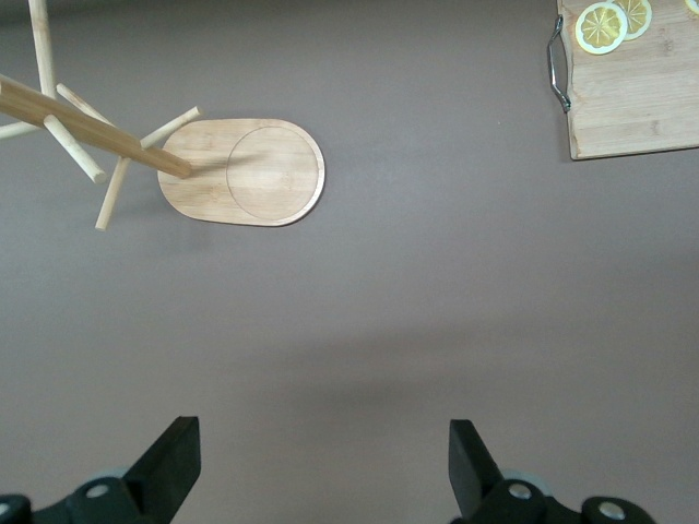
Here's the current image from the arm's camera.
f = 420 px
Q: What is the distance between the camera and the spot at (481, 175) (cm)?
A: I'd estimate 53.8cm.
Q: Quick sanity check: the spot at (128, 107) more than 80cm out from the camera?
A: No.
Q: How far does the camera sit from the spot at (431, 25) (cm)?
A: It's roughly 53.3cm from the lens.
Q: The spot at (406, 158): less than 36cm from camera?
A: No.
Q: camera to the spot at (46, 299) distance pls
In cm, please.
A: It's 57.3cm away.
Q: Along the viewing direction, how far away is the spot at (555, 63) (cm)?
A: Maybe 52.2cm.
